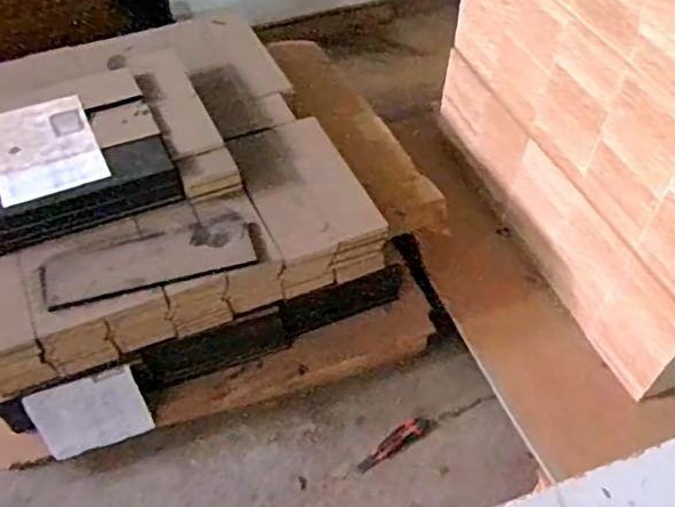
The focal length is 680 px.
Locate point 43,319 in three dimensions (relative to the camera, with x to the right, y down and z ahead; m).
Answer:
(-0.584, 0.131, 1.344)

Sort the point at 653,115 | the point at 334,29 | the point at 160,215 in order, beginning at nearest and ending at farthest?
the point at 653,115 < the point at 160,215 < the point at 334,29

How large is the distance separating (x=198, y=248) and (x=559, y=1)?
3.155ft

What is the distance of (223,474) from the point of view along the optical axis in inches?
60.77

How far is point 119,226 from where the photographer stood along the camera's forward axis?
1.456m

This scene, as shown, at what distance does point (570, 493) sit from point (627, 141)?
0.963m

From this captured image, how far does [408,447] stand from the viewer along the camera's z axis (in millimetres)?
1609

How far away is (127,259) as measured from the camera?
1.393 meters

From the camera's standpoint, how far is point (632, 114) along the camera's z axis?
4.566 ft

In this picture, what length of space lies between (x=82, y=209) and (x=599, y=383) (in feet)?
4.395

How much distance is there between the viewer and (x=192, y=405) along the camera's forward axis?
158.1 cm

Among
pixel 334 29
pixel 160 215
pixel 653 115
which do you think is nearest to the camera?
pixel 653 115

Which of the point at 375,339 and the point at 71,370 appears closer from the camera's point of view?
the point at 71,370

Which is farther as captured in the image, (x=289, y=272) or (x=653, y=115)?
(x=289, y=272)

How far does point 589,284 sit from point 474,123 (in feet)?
1.985

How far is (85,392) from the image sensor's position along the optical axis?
1.447 meters

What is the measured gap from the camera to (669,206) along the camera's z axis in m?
1.357

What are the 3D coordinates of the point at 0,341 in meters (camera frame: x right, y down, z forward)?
(-0.664, 0.175, 1.329)

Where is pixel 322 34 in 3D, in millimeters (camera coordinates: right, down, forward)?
(-59, -866, 2700)

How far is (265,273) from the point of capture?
1.501 metres

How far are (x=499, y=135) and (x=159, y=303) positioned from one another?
1.103 meters

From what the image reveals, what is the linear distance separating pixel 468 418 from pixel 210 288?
0.713 metres

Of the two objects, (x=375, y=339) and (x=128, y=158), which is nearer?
(x=128, y=158)
